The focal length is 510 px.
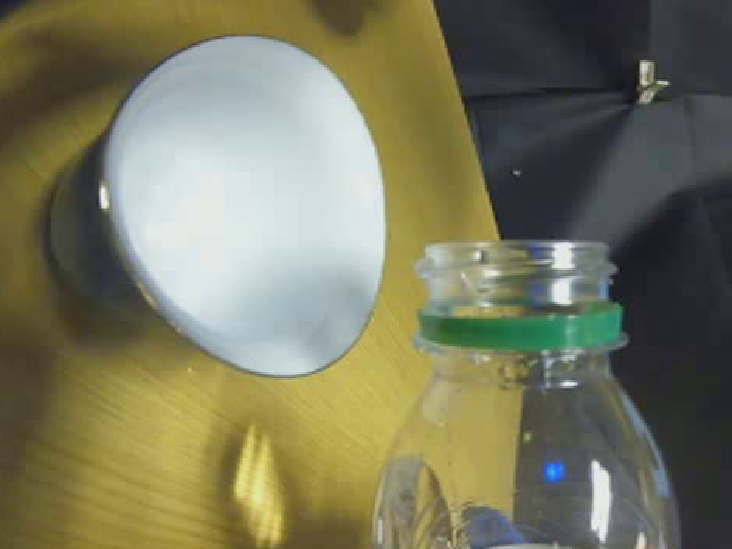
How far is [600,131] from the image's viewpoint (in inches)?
23.59

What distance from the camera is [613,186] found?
1.883ft

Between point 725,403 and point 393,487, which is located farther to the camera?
point 725,403

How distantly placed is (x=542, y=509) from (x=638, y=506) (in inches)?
0.74

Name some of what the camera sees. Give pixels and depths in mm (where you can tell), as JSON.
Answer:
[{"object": "capless bottle", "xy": [523, 483], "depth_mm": 72}, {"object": "teacup", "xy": [236, 203]}]

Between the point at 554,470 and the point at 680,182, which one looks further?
the point at 680,182

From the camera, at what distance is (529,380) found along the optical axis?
78 mm

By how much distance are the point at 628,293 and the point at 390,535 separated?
0.548m

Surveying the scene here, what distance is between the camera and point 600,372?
0.079m

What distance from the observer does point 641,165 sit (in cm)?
55.6

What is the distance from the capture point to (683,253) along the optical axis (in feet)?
1.643

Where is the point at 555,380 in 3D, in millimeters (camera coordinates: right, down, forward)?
(32, 20, 77)

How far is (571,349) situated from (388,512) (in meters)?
0.051

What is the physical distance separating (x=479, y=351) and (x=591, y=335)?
0.063ft

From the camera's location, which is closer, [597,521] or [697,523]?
[597,521]

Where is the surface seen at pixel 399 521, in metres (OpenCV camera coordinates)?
(0.004, 0.052, 0.082)

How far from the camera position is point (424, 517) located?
0.079m

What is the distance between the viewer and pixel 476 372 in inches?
3.20
